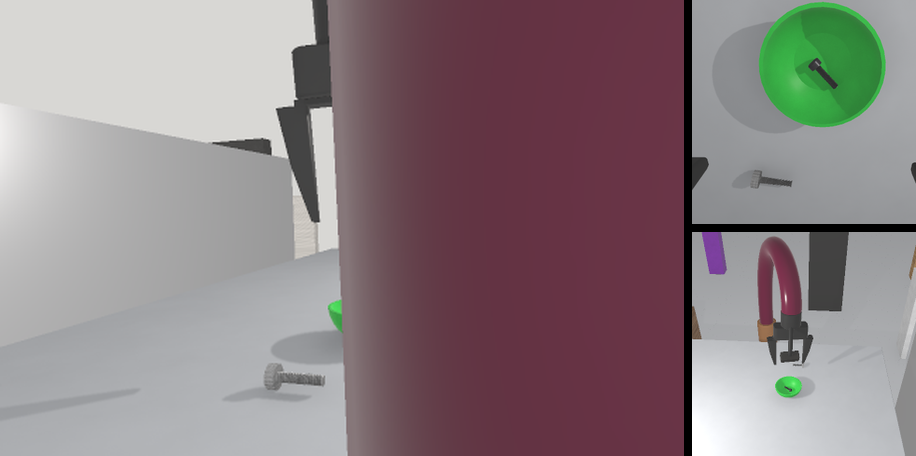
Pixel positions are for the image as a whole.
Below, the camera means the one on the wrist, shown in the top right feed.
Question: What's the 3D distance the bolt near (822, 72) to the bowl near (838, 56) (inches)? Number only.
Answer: 0.8

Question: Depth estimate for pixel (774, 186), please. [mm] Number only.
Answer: 268

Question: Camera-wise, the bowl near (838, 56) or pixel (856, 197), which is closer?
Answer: bowl near (838, 56)

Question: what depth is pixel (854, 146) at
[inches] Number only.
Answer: 9.3

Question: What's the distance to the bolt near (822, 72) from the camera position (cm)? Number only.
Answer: 19.1

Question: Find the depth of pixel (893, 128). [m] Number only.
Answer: 0.223

